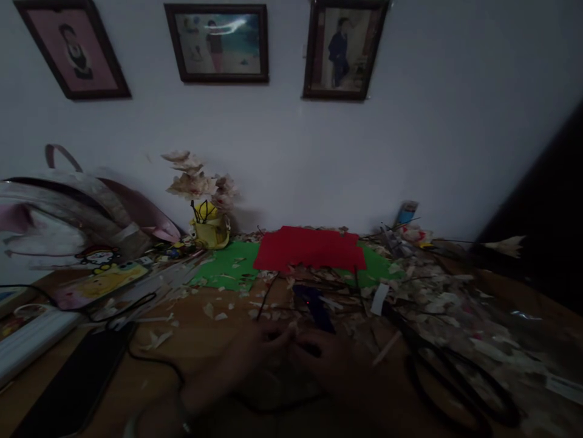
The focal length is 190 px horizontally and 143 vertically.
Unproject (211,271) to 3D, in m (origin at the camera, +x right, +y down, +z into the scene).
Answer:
(-0.207, 0.181, 0.480)

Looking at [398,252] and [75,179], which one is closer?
[75,179]

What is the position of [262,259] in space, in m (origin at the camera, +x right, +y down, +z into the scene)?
(-0.081, 0.148, 0.518)

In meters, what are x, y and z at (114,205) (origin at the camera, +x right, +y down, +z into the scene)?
(-0.446, -0.045, 0.452)

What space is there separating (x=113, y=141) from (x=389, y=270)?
0.882 meters

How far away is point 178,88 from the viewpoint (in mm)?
446

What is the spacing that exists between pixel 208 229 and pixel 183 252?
11.0cm

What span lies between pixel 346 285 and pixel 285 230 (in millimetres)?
267

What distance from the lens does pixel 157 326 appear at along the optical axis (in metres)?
0.335

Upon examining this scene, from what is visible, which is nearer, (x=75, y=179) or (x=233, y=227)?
(x=75, y=179)

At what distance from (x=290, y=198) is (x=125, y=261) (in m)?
0.524

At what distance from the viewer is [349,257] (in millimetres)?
540

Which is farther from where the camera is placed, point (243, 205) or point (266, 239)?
point (243, 205)

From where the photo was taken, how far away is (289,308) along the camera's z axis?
389mm

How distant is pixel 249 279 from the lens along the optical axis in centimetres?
46.4

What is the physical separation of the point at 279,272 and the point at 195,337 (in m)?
0.234

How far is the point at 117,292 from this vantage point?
0.396m

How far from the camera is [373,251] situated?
59.6 cm

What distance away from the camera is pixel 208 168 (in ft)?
1.908

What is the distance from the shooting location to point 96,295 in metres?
0.376

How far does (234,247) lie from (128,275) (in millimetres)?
267
